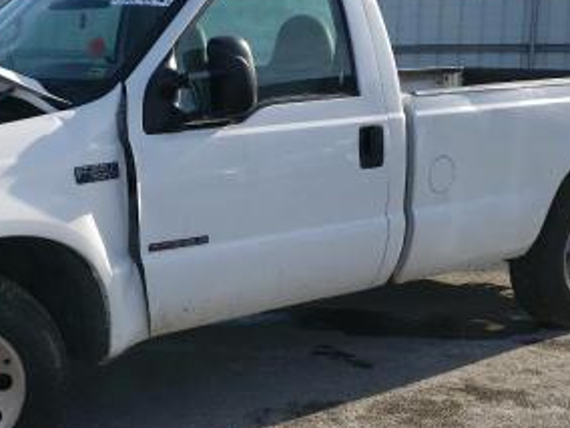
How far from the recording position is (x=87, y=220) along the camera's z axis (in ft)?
13.6

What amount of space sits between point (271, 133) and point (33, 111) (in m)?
1.09

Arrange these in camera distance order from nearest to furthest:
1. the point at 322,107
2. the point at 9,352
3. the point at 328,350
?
the point at 9,352 < the point at 322,107 < the point at 328,350

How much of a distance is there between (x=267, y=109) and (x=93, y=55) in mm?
795

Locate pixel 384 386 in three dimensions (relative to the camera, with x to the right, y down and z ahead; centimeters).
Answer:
(49, 86, 555)

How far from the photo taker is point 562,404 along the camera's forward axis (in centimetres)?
536

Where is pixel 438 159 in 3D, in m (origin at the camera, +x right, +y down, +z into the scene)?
(0.75, -0.27, 5.47)

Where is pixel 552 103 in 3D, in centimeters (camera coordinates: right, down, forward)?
(144, -60, 610)

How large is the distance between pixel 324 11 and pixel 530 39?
16.3 m

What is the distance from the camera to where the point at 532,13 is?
20.6 meters

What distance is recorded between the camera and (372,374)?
5731mm

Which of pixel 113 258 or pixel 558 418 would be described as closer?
pixel 113 258

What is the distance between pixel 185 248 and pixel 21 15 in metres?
1.63

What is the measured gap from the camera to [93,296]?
4.24 m

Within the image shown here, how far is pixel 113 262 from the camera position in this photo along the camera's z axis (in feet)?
14.0

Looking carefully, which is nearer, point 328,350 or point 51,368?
point 51,368

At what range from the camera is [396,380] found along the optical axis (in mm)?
5654

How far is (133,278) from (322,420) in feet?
4.10

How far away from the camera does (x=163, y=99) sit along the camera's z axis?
4388 mm

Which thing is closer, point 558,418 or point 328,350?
point 558,418

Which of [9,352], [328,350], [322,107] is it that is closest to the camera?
[9,352]

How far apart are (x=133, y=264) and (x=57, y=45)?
1.18 meters

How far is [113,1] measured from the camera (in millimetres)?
4857
